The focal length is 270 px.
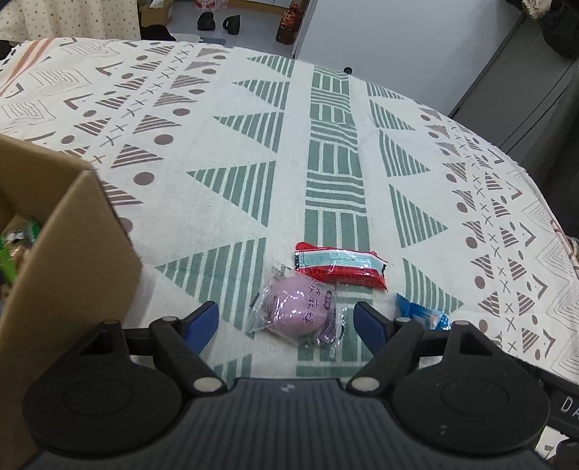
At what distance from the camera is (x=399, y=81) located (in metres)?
1.144

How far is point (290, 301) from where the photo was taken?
156mm

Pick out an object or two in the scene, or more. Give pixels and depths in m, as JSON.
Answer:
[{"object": "red packet", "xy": [340, 266], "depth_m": 0.187}, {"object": "cardboard box", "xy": [72, 253], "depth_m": 0.073}, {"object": "purple snack", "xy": [299, 313], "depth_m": 0.154}, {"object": "patterned cloth", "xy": [224, 152], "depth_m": 0.226}]

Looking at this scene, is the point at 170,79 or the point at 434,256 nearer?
the point at 434,256

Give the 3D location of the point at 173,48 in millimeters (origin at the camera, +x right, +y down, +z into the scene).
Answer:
(-172, -296, 306)

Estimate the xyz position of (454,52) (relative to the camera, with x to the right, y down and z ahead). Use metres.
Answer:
(0.841, -0.949, 0.896)

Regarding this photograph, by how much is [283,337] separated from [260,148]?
16.9 cm

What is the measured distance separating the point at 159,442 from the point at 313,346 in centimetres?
13.4

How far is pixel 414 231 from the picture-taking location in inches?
9.19

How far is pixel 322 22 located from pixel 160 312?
1338mm

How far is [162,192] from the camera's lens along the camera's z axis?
189 millimetres

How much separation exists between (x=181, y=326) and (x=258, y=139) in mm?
195

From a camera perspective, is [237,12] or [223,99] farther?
[237,12]

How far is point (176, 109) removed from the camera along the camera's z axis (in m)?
0.240

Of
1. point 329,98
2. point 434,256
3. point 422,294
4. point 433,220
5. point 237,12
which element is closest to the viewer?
point 422,294

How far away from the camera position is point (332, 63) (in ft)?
3.693

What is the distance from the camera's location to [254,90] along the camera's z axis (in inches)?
11.23

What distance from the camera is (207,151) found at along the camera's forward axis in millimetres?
221
